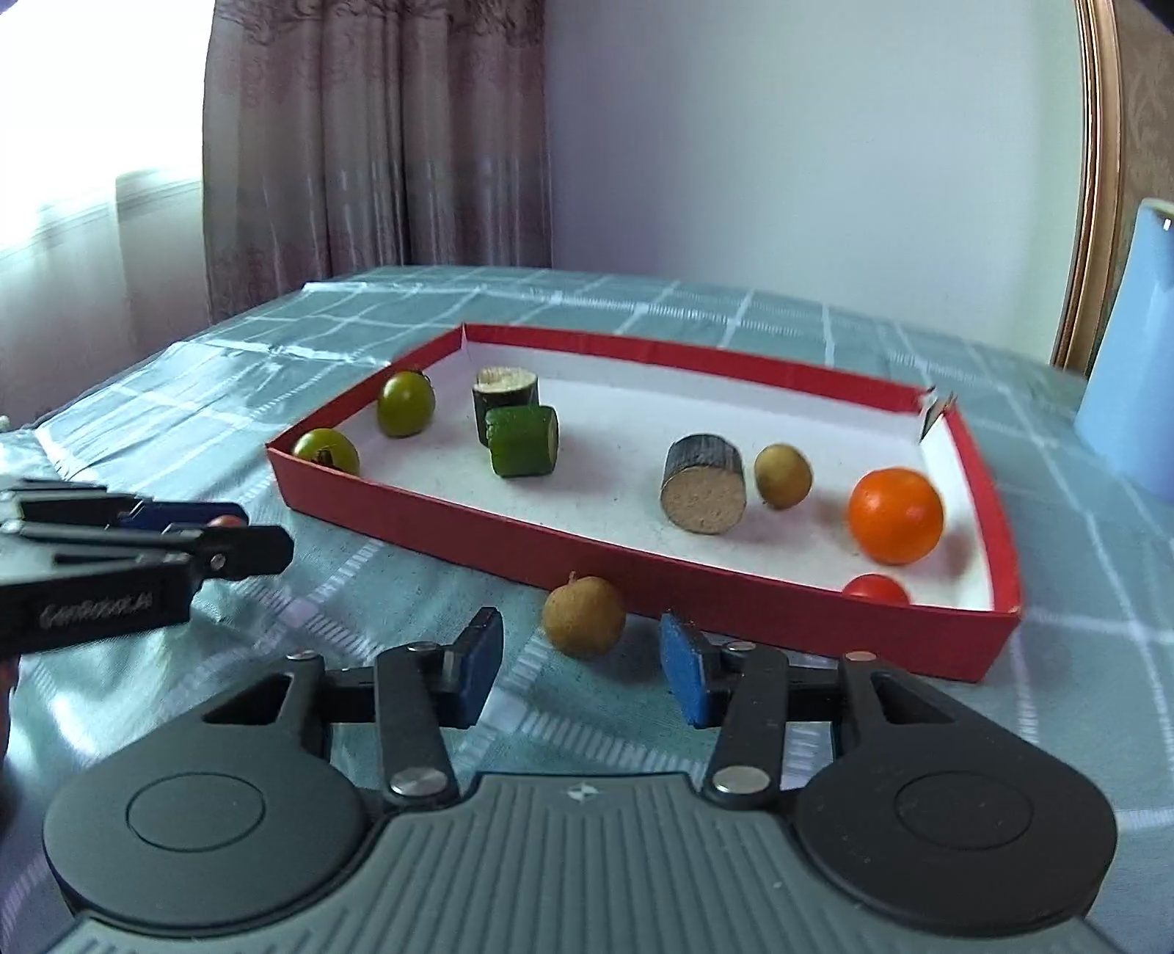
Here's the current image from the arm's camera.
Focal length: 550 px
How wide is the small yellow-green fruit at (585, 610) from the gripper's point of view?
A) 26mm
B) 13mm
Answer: A
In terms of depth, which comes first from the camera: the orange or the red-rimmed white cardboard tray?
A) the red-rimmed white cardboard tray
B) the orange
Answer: A
